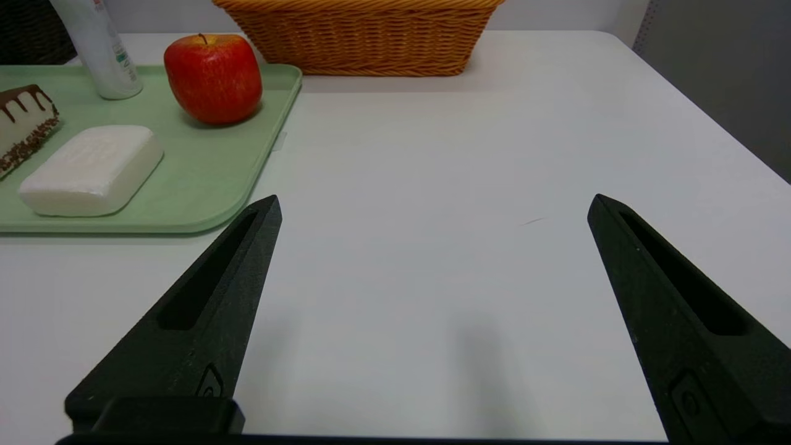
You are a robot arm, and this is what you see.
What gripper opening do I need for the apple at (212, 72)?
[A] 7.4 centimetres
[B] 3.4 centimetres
A
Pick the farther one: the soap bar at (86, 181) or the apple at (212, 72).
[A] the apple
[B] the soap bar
A
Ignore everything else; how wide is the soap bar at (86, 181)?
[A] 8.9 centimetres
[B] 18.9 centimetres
A
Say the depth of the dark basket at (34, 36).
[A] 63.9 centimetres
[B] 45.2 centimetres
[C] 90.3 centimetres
B
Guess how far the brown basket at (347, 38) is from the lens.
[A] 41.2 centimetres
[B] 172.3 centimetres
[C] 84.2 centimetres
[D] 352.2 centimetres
A
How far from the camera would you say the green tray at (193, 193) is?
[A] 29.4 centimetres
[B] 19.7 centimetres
A
